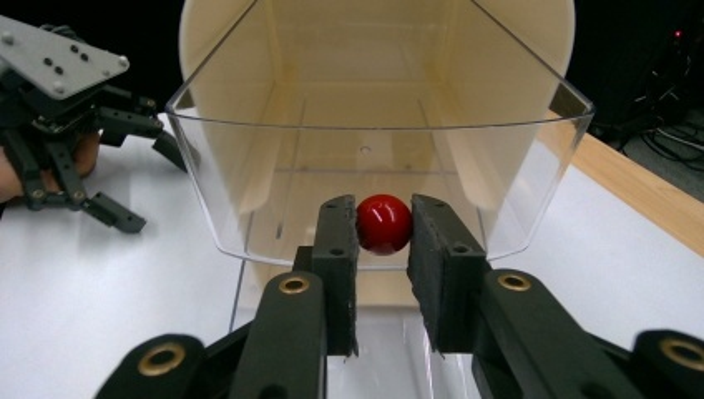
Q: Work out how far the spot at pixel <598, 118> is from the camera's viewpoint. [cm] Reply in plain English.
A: The camera is 149.2 centimeters from the spot at pixel <598, 118>.
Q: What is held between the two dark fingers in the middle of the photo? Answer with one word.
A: Ball
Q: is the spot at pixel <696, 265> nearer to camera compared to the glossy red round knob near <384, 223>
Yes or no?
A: No
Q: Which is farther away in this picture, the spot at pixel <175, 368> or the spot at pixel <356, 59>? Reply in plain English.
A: the spot at pixel <356, 59>
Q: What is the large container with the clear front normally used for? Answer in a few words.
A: Holding or storing things
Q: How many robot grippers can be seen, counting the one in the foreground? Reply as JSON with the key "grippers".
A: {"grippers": 2}
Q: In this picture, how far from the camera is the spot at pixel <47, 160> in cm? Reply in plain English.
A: It's about 26.5 centimeters away.
